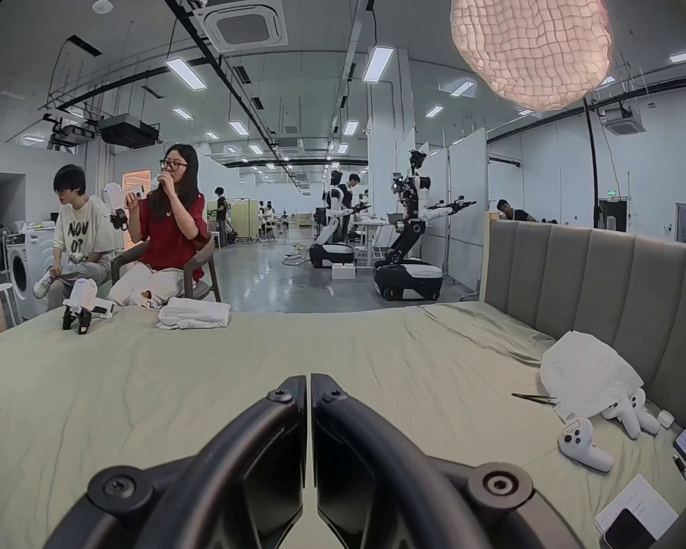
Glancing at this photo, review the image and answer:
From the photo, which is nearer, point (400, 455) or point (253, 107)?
point (400, 455)

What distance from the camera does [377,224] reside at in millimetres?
3855

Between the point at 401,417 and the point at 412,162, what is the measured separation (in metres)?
2.609

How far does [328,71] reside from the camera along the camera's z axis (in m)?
5.228

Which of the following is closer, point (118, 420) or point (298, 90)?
point (118, 420)

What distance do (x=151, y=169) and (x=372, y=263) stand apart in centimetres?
605.7

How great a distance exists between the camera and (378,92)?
17.160 feet

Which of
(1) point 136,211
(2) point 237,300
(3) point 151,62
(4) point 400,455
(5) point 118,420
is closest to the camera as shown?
(4) point 400,455

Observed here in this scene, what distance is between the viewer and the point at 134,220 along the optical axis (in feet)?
3.310

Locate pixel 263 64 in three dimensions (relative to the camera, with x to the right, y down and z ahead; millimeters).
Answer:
(-1807, -5117, 4952)

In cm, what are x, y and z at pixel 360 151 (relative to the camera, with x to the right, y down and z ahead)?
(53.2, -339.7, 691.7)

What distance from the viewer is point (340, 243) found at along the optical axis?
4325 millimetres

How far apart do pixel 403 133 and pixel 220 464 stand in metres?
6.411

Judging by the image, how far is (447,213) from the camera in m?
2.432

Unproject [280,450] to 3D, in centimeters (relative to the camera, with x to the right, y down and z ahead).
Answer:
(-1.8, 5.5, 7.1)

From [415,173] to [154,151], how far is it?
6596 millimetres

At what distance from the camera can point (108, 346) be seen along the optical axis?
0.552 metres

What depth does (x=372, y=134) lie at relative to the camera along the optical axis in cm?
550.2

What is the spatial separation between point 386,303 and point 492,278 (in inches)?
62.30

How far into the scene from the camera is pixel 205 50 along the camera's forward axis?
273.0cm

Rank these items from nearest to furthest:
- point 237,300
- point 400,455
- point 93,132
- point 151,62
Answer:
point 400,455
point 237,300
point 151,62
point 93,132

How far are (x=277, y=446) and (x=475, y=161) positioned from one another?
9.954 feet

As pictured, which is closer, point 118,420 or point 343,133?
point 118,420
